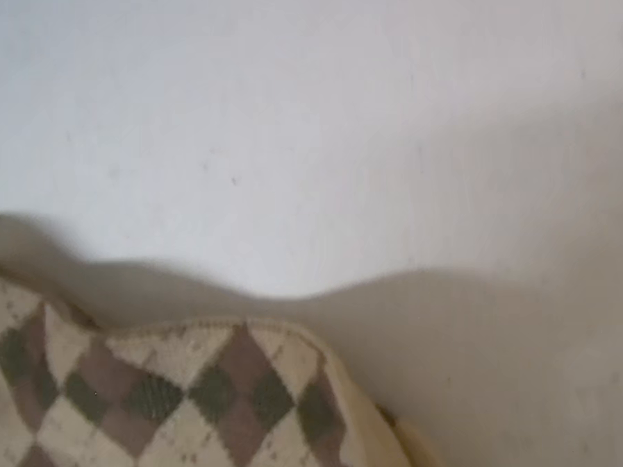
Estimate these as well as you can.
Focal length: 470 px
The spot at pixel (32, 452) is at a depth of 0.152 meters.
The distance separating the spot at pixel (32, 452) and the spot at pixel (433, 162) is roughly 0.134 meters.
distance from the spot at pixel (132, 334) to the spot at pixel (566, 278) is roughly 0.110 meters
Relative to the camera, the spot at pixel (132, 334) sits at a depth of 0.137 meters.
The camera depth at the spot at pixel (566, 278) is 0.092 meters.
The vector from the spot at pixel (414, 316) to the spot at pixel (42, 83) has a length of 0.123 meters.
